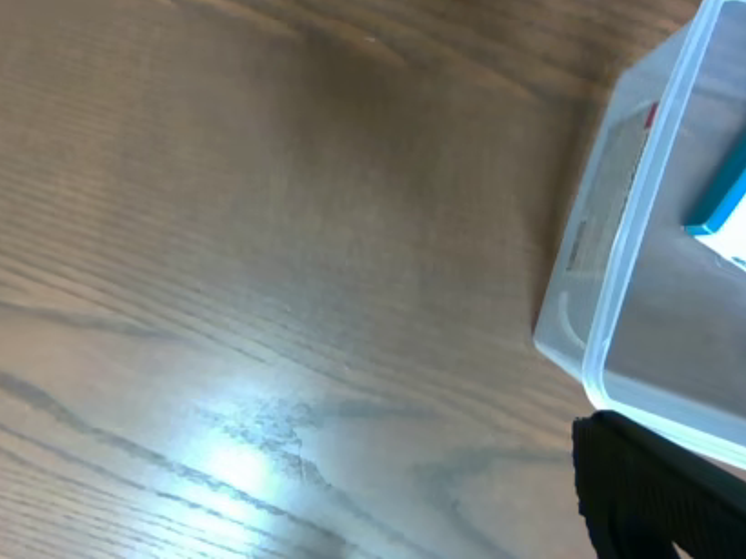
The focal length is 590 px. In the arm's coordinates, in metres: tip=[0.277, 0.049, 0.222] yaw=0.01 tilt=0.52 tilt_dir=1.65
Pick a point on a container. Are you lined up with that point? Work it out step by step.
Container: at (694, 352)
Where the gripper would land: (306, 318)
Gap right in the picture ≈ 0.209 m
Gap up in the picture ≈ -0.016 m
Picture right, in the arm's axes = (cos(yaw), sin(yaw)) = (cos(0.01), sin(0.01)) = (1.000, 0.010)
Picture up, in the arm's axes = (-sin(yaw), cos(yaw)) = (-0.010, 1.000)
Move = gap right × picture right + gap up × picture up = 0.209 × (1.000, 0.010) + (-0.016) × (-0.010, 1.000) = (0.209, -0.014) m
Goal = tip + move = (0.277, 0.049) + (0.209, -0.014) = (0.486, 0.035) m
Distance to move = √(0.209² + (-0.014)²) = 0.209 m
Lined up (within 0.02 m)? 0.209 ≥ 0.02, so no
